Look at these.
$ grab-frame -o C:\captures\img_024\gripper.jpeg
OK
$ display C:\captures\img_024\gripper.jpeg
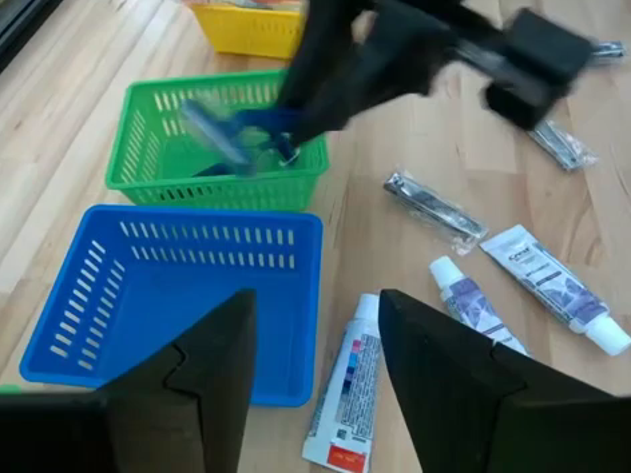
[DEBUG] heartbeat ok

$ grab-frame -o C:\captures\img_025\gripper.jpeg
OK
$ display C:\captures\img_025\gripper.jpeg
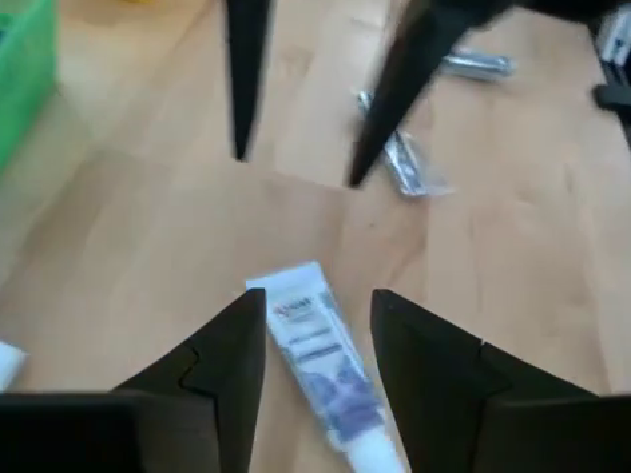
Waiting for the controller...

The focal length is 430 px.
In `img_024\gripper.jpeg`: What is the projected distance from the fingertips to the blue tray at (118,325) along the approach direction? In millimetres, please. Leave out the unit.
157
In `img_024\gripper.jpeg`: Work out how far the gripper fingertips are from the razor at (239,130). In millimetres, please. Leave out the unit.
96
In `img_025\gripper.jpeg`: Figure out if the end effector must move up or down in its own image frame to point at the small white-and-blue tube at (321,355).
down
